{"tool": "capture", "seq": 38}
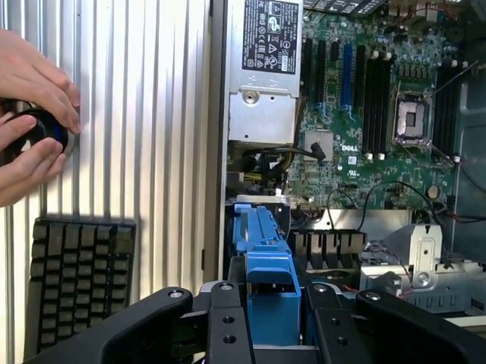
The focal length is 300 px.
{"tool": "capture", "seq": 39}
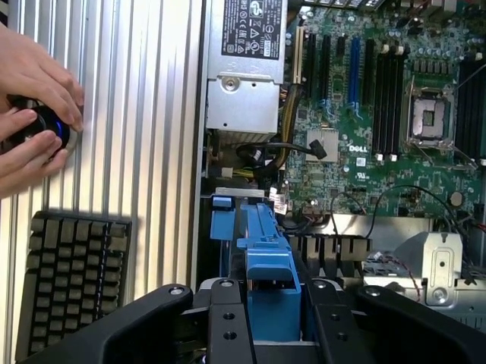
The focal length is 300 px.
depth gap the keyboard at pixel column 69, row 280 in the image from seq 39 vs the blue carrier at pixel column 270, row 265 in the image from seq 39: 28 cm.
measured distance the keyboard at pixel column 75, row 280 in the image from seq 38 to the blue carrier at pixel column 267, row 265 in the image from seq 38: 37 cm.
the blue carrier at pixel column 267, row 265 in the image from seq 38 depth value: 12 cm.
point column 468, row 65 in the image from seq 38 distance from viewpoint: 47 cm.
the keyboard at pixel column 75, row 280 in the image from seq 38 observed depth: 39 cm.
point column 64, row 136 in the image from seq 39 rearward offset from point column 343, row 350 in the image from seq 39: 32 cm.
